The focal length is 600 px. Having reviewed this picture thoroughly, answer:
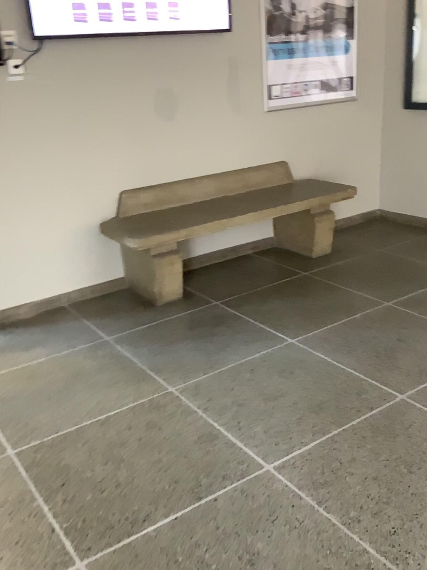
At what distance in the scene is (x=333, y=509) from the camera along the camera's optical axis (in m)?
1.88

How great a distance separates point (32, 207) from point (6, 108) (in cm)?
55

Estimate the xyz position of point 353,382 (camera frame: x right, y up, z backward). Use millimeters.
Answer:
(598, -416, -2571)

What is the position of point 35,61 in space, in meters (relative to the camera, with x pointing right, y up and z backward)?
(-0.96, 1.20, -3.22)

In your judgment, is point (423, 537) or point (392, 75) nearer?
point (423, 537)

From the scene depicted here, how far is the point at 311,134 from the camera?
14.5ft

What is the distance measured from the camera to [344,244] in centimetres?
436

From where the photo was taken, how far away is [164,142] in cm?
380

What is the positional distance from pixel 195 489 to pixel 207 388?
2.14ft

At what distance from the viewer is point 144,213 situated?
11.9 ft

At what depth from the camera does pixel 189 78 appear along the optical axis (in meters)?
3.77

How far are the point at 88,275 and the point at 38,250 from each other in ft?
1.22

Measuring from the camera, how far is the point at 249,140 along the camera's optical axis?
4.14m

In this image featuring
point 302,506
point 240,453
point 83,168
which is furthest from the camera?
point 83,168

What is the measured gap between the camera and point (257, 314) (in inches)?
131

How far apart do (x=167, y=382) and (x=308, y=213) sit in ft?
5.98

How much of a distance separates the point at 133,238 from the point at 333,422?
1661 millimetres

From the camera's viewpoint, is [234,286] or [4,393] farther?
[234,286]

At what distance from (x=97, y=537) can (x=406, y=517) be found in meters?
0.94

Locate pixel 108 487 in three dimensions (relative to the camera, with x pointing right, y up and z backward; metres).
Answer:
(-0.35, -0.68, -2.05)

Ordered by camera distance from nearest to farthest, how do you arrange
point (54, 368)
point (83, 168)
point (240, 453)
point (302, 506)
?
point (302, 506) → point (240, 453) → point (54, 368) → point (83, 168)

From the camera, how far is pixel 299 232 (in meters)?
4.13

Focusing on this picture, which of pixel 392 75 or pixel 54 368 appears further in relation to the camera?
pixel 392 75
